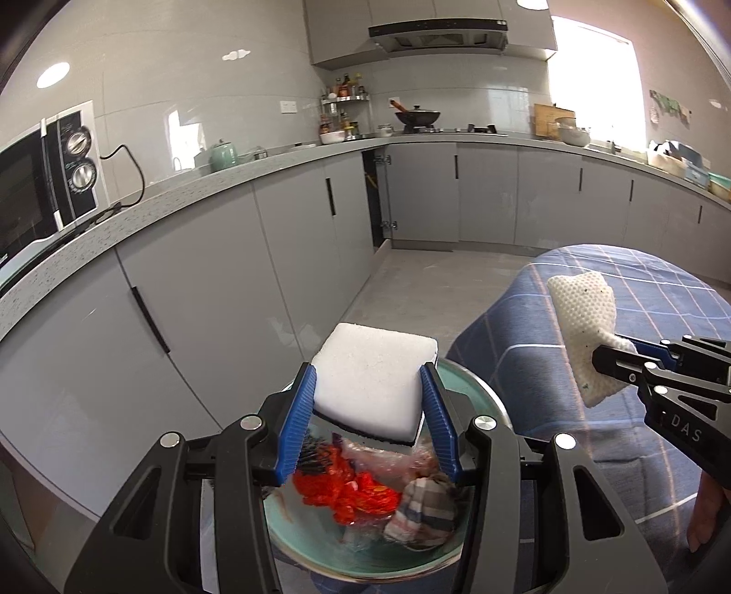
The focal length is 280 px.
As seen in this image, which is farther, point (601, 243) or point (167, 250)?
point (601, 243)

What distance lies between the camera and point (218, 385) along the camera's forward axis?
0.589 m

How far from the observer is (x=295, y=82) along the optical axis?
1.446 m

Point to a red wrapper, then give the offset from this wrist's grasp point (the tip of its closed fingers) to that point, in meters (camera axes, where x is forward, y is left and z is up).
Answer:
[357,493], offset (0.097, 0.009, -0.153)

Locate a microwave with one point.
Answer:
[41, 183]

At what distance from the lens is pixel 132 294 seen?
37.0cm

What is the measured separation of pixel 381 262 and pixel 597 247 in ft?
4.661

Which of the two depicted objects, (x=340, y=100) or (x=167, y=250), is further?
(x=340, y=100)

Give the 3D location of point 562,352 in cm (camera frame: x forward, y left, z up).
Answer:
(22.2, -18.9, -5.0)

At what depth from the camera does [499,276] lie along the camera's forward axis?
59.81 inches

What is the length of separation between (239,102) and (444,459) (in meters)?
1.643

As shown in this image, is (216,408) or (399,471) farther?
(216,408)

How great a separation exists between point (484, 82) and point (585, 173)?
102.5 centimetres

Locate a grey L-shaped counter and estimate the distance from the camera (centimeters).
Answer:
(192,191), 44.3 centimeters

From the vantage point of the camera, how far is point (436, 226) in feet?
5.829

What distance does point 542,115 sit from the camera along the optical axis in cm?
143.2

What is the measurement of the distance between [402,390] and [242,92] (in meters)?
1.641

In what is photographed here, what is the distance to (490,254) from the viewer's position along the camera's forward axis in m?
1.745

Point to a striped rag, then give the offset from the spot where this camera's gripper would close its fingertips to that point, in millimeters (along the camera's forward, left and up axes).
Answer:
[424,507], offset (90, -58, -171)

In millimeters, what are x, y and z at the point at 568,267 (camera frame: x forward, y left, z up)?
(352, -312, 50)

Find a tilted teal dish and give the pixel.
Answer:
(320, 558)

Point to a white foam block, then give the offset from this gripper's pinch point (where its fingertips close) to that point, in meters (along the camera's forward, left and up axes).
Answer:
(373, 379), offset (-0.012, -0.003, 0.001)

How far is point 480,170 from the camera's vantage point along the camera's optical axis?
1.473m
